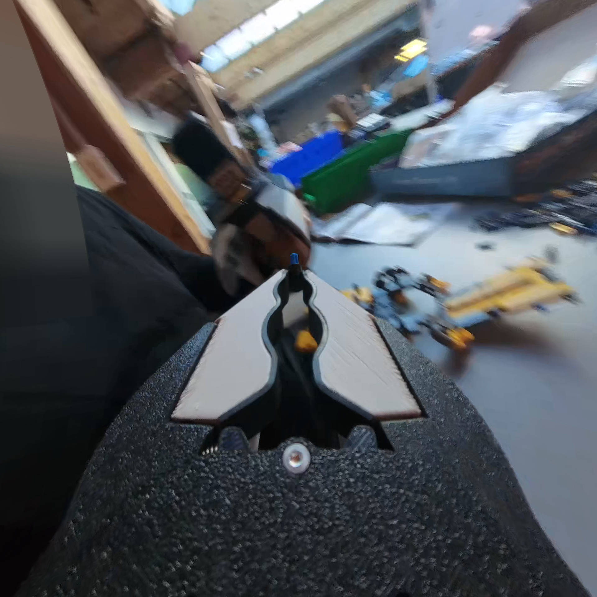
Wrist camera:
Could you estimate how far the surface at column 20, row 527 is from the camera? 14.6cm
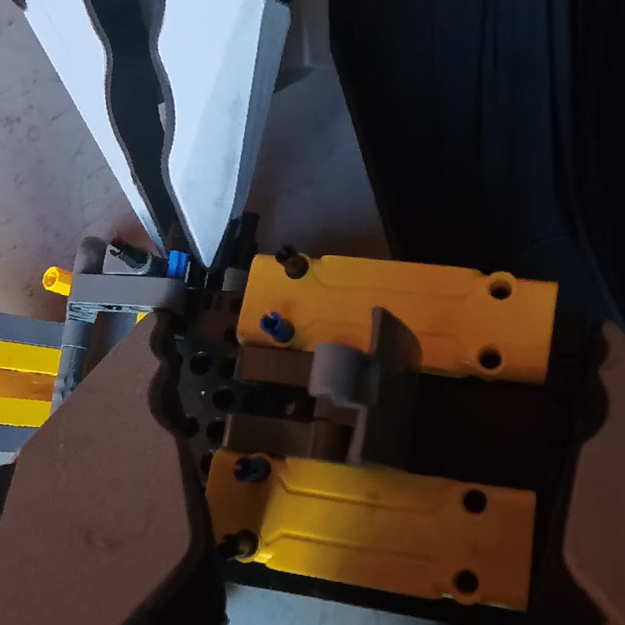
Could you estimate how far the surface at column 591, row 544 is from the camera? 6.7cm
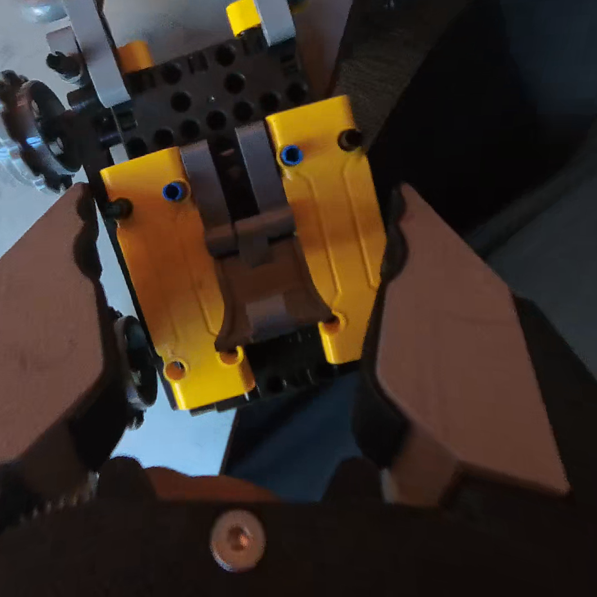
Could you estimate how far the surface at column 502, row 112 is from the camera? 21.8cm
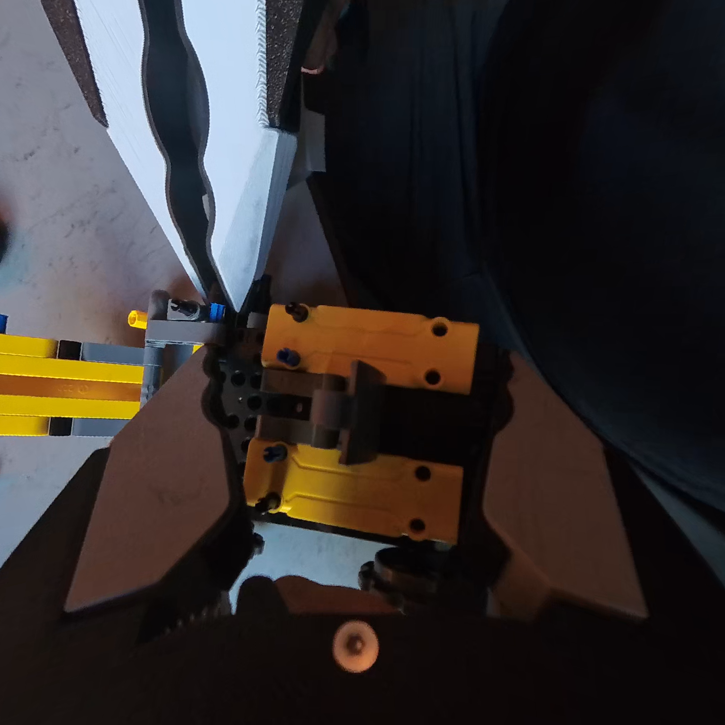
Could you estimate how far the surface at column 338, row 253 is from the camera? 17.3cm
